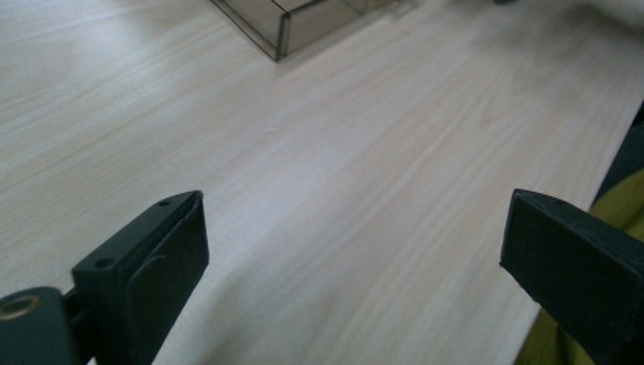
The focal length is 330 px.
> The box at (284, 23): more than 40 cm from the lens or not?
No
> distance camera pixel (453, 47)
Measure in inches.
About 8.9 in
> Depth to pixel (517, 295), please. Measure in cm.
About 14.6 cm
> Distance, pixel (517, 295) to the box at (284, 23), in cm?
About 17.1 cm
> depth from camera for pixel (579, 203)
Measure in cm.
About 17.8 cm
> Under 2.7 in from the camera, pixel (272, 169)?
No
